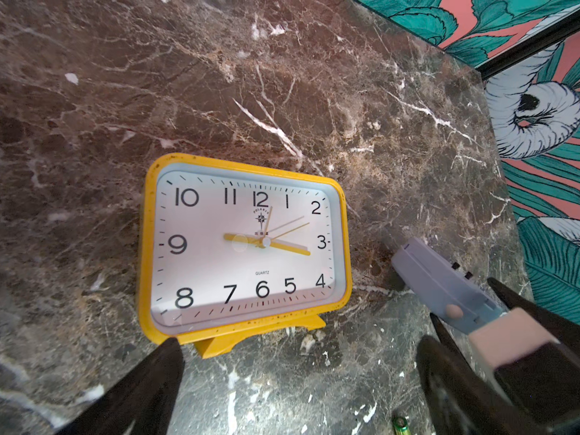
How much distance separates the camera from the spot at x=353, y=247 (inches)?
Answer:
Approximately 10.3 in.
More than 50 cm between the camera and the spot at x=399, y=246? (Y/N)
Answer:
N
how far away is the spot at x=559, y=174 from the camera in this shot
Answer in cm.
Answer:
It's about 53.5 cm away.
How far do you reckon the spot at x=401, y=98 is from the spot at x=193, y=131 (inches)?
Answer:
Best guess: 12.5 in.
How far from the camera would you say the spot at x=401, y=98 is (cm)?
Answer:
Around 36.1 cm.
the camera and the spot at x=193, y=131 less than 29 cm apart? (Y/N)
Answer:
Y
